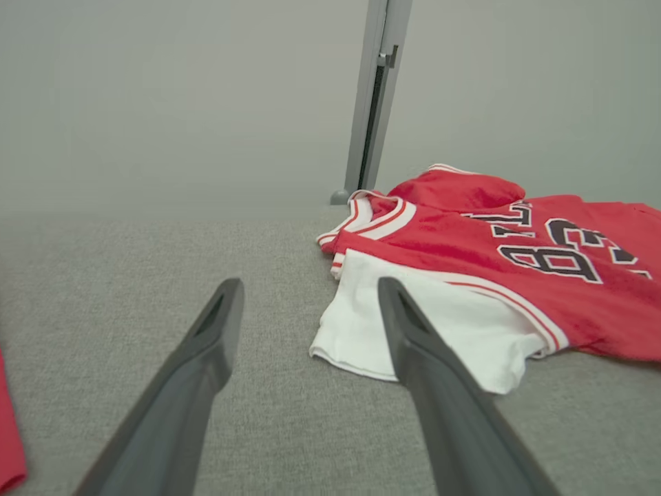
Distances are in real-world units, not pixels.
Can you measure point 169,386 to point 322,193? I'd say 658 millimeters.
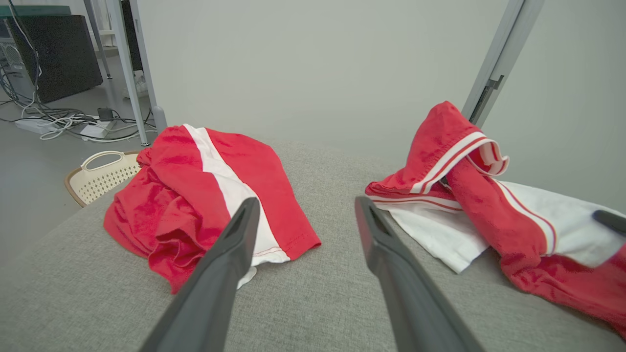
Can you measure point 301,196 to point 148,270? I'd say 166 millimeters.
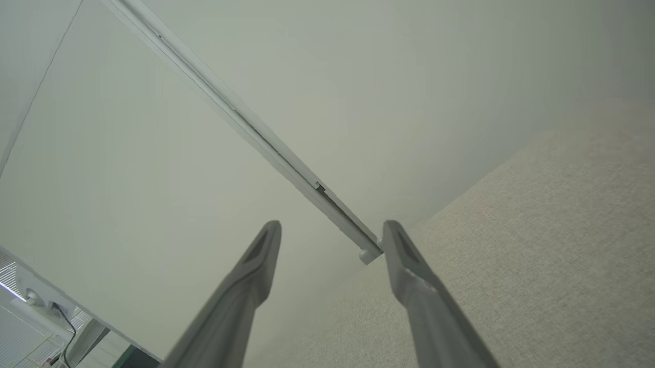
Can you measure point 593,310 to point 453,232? I'd say 186 millimeters.
